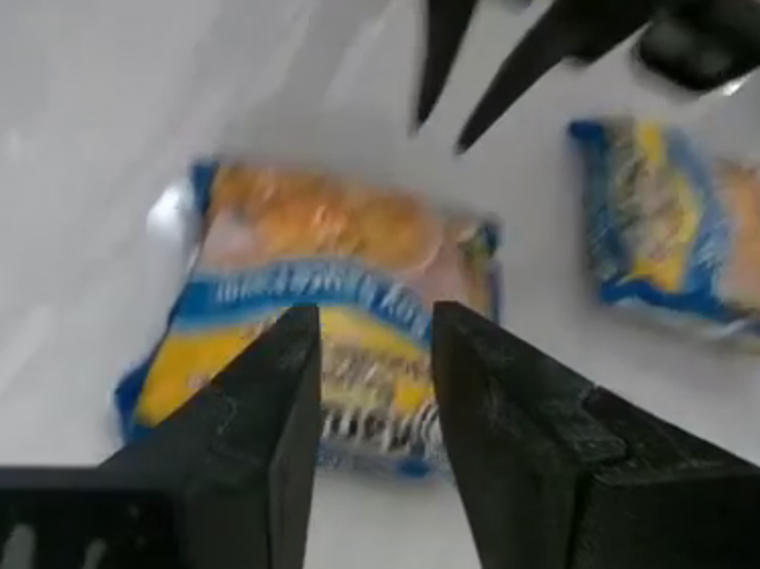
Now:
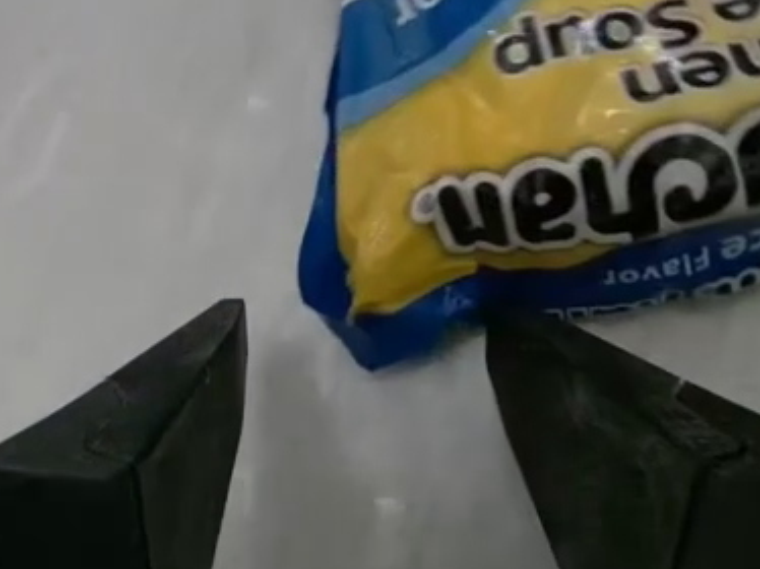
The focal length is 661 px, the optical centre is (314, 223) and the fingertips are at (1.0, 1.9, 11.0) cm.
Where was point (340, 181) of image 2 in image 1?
[159, 356]
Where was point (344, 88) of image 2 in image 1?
[179, 314]
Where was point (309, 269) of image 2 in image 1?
[125, 389]
